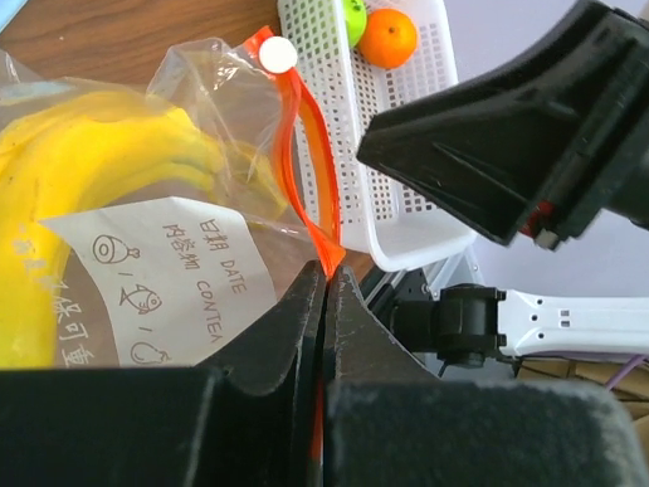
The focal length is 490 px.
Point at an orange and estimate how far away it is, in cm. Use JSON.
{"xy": [389, 40], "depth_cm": 60.7}
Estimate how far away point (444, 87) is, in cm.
65.2
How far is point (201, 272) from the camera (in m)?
0.15
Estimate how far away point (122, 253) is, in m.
0.14
